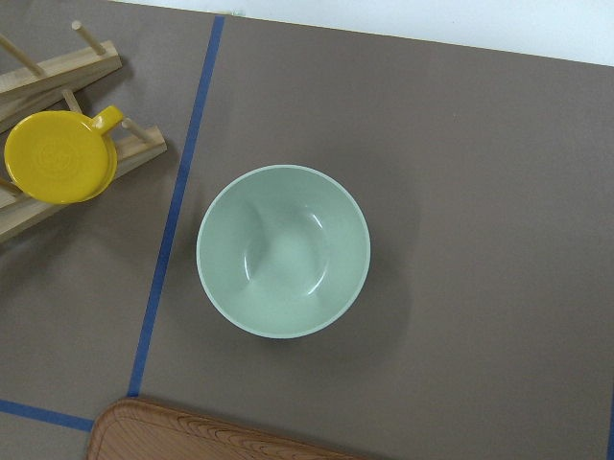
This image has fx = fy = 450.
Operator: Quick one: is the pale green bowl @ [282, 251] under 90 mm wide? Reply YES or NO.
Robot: NO
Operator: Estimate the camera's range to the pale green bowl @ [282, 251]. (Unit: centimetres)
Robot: 39.0 cm
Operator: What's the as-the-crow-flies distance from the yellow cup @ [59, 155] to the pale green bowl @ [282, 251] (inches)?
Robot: 7.3 in
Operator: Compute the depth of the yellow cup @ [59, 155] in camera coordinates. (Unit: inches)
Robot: 12.5 in
